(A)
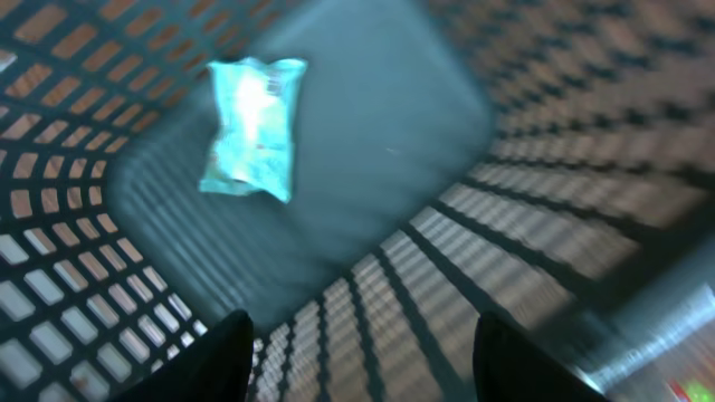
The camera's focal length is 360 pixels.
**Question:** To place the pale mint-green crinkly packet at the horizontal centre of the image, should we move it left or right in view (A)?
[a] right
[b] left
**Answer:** a

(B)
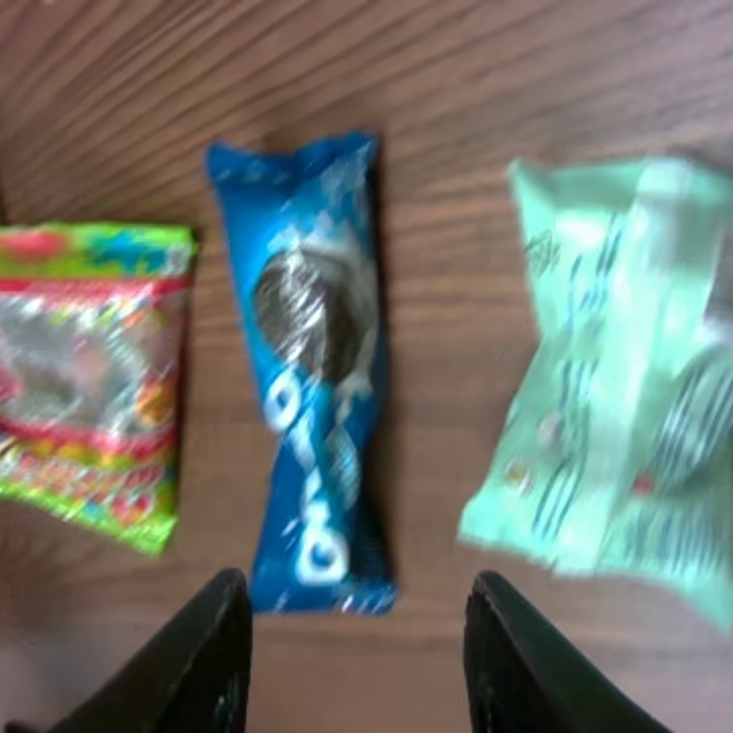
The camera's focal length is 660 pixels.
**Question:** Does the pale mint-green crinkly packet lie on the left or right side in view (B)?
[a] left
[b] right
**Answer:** b

